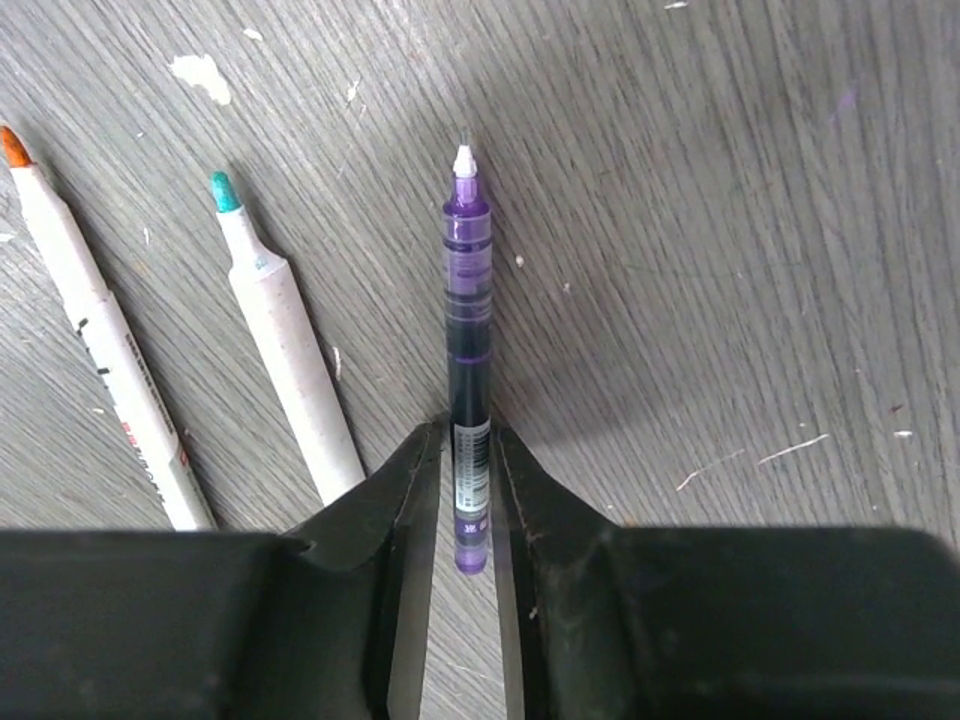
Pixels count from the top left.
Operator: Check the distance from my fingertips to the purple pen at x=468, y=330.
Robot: 37 mm
